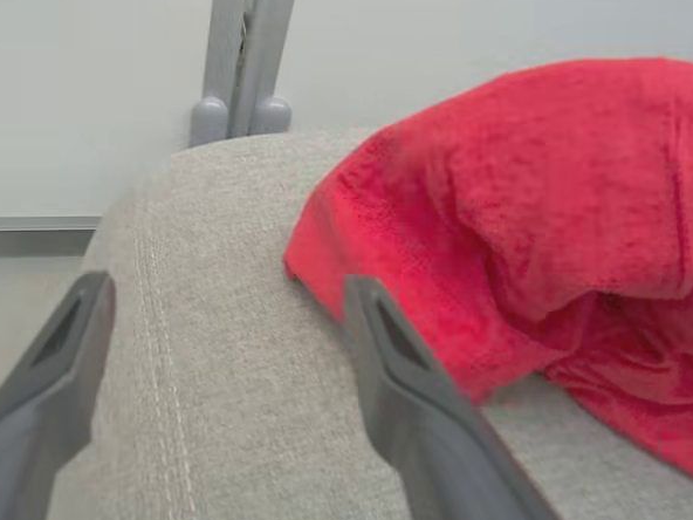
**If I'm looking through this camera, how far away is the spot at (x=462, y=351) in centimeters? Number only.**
18.6

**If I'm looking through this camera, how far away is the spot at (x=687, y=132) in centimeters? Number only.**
15.6

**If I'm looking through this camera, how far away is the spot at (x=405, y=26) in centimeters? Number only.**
62.7

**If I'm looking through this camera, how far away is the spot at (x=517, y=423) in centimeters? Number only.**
20.3

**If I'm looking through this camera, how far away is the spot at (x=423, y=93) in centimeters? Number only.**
68.9

